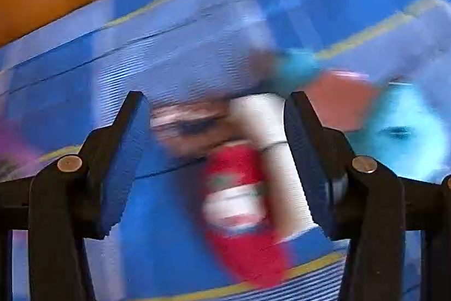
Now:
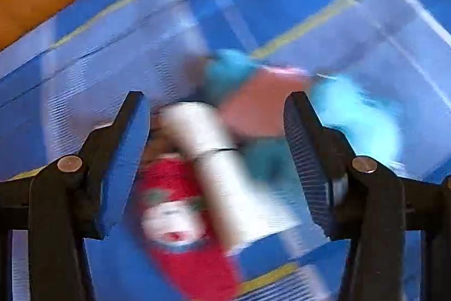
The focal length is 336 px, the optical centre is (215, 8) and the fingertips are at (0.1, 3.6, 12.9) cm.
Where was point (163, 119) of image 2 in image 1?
[232, 108]
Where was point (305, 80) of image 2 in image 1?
[367, 85]
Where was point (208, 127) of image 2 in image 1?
[276, 120]
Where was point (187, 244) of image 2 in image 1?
[246, 228]
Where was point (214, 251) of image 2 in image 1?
[269, 236]
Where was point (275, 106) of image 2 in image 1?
[341, 106]
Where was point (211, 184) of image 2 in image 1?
[275, 173]
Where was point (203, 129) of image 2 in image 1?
[273, 122]
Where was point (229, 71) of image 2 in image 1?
[295, 69]
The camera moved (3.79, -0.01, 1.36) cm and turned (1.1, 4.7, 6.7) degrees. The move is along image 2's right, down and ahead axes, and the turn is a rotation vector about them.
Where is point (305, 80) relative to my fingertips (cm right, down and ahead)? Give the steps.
Match in image 1: (367, 85)
Lens distortion: too large to triangulate
Depth by eye ≈ 22.4 cm
Right of the camera ≈ 6.2 cm
Down from the camera ≈ 5.0 cm
Offset = (right, down, depth) - fingertips = (6.2, 5.0, 22.4) - (0.1, 3.6, 12.9) = (6.1, 1.4, 9.5) cm
If I closed now, would that point be between the fingertips? no
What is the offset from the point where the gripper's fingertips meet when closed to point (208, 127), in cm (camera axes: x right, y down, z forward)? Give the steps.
Match in image 1: (276, 120)
Lens distortion: too large to triangulate
Depth by eye ≈ 21.4 cm
Right of the camera ≈ -0.5 cm
Down from the camera ≈ 7.9 cm
Offset = (right, down, depth) - fingertips = (-0.5, 7.9, 21.4) - (0.1, 3.6, 12.9) = (-0.6, 4.3, 8.5) cm
If I closed now, would that point be between the fingertips? no
